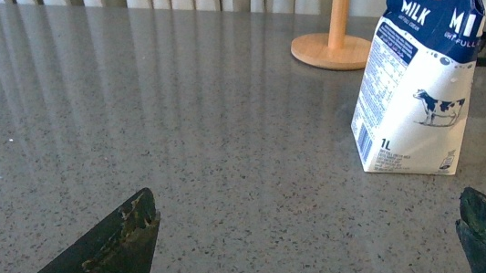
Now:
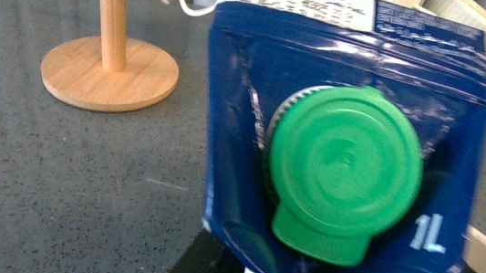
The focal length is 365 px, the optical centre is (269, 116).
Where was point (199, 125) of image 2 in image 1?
hidden
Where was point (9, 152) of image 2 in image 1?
[309, 91]
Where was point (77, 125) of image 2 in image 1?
[335, 78]
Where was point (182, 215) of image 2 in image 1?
hidden
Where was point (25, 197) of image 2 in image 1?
[336, 107]
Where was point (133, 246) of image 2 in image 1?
hidden
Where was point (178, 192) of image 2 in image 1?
hidden
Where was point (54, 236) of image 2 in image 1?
hidden
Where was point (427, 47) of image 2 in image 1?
out of view
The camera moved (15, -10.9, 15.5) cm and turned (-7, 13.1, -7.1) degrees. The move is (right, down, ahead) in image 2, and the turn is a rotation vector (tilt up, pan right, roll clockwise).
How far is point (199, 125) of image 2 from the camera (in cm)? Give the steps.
In image 1: hidden, so can't triangulate
Depth by eye ≈ 34.8 cm
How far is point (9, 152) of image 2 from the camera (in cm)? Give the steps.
In image 1: (309, 91)
Lens distortion: small
Without the rotation = (309, 91) rotated by (7, -13.1, 7.1) degrees = (231, 46)
Parallax in x = 231 - 9 = 222 px
Pixels from centre = 231 - 269 = -38 px
Depth = (focal length * move right - pixels from centre * move ahead) / parallax = (365 * 15 - (-38) * 15.5) / 222 = (5475 - (-589)) / 222 = 6064 / 222 = 27.3 cm
